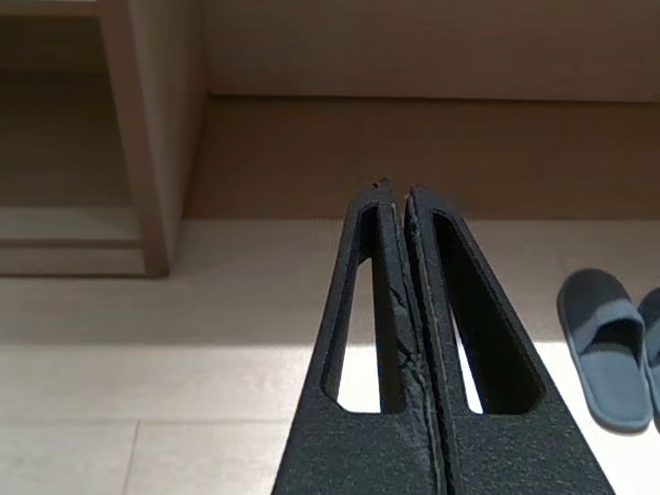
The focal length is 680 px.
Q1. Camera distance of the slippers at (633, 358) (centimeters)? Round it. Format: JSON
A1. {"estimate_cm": 92}

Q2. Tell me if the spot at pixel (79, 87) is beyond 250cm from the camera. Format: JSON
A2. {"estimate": false}

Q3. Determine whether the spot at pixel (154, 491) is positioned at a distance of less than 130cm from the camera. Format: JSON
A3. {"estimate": true}

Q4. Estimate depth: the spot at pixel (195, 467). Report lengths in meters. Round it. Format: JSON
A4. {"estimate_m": 0.81}

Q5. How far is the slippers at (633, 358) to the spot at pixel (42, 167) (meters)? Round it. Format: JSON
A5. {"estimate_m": 0.94}

